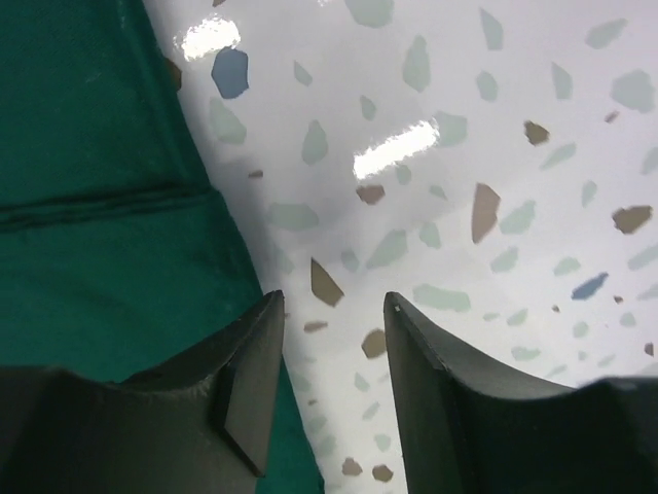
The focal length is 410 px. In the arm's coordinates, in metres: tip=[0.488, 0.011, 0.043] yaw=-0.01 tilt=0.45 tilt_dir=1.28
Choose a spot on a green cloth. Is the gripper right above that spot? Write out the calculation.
Green cloth: at (126, 267)
Where the gripper would land: (325, 268)
Offset right in the image ≈ -0.078 m
Offset up in the image ≈ 0.008 m
Image right, in the arm's axes = (cos(yaw), sin(yaw)) = (cos(-0.01), sin(-0.01)) = (1.000, -0.010)
Image up, in the arm's axes = (-sin(yaw), cos(yaw)) = (0.010, 1.000)
Move = offset right × image right + offset up × image up = -0.078 × (1.000, -0.010) + 0.008 × (0.010, 1.000) = (-0.078, 0.009) m
New position = tip + move = (0.488, 0.011) + (-0.078, 0.009) = (0.410, 0.020) m
Length of the move = √((-0.078)² + 0.009²) = 0.079 m
Lined up (within 0.02 m)? 0.079 ≥ 0.02, so no
